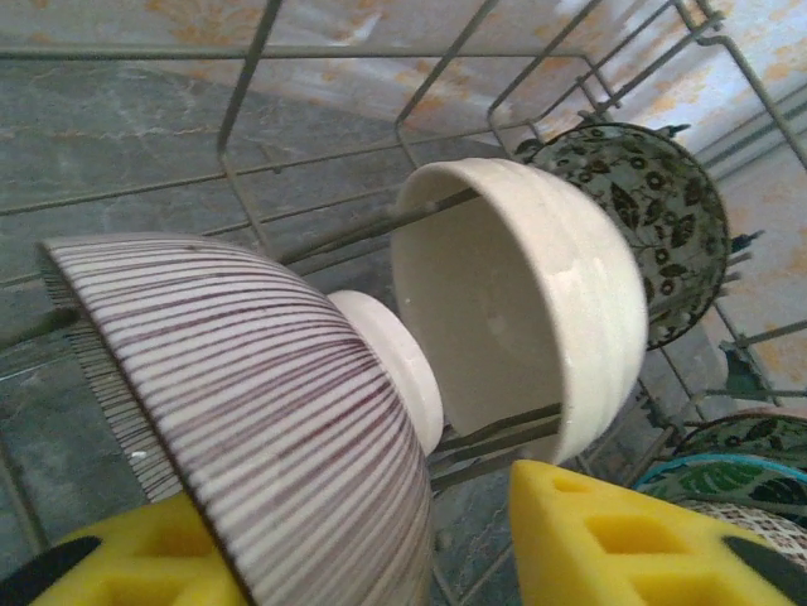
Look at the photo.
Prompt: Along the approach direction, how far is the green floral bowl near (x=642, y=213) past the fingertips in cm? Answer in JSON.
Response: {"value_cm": 20.2}

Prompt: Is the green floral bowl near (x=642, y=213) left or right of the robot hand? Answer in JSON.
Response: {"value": "right"}

